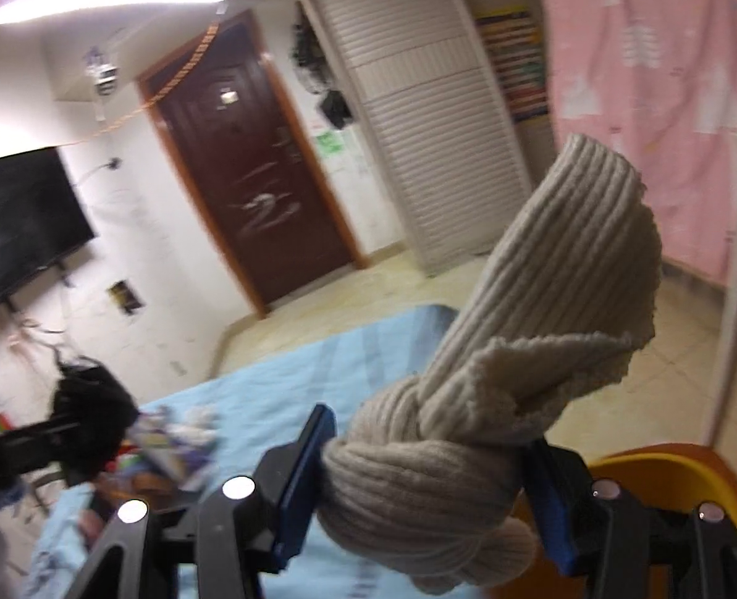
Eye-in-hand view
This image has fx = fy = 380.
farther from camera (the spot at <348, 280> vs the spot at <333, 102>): The spot at <348, 280>
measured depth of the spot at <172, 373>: 1.89 m
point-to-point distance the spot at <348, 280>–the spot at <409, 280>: 0.57 m
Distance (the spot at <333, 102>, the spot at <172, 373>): 1.65 m
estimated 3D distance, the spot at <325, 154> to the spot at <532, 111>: 1.33 m
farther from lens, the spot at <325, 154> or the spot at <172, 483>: The spot at <325, 154>
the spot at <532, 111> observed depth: 1.85 m
